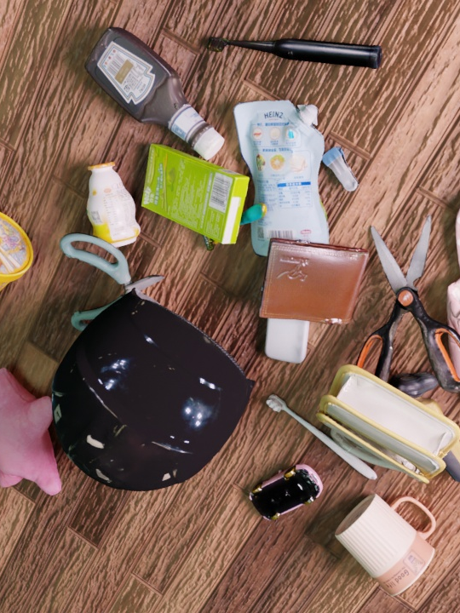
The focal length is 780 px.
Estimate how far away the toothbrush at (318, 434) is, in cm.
105.1
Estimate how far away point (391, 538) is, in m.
0.990
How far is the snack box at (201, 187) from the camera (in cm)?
97.7
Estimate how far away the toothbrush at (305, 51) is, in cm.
91.7
